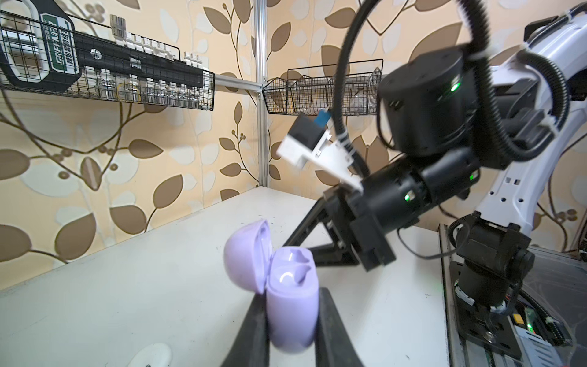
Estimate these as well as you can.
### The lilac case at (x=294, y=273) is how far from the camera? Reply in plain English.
Depth: 8.0 cm.

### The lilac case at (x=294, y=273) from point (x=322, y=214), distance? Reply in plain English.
approx 14.8 cm

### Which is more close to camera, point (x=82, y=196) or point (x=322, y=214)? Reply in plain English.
Point (x=322, y=214) is nearer.

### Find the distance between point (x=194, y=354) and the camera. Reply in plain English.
That's 28.3 cm.

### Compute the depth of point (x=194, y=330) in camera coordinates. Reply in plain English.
About 31.4 cm.

